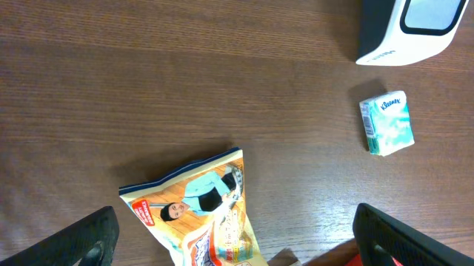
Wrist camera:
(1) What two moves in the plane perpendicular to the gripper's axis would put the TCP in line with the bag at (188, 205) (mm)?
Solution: To line the gripper up with the bag at (188, 205) in its own frame, it should move 50mm left and 103mm down.
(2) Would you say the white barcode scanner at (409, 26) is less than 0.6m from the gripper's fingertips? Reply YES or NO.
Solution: YES.
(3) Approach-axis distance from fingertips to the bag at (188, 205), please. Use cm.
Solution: Along the tool axis, the bag at (188, 205) sits beyond the tool tip by 12cm.
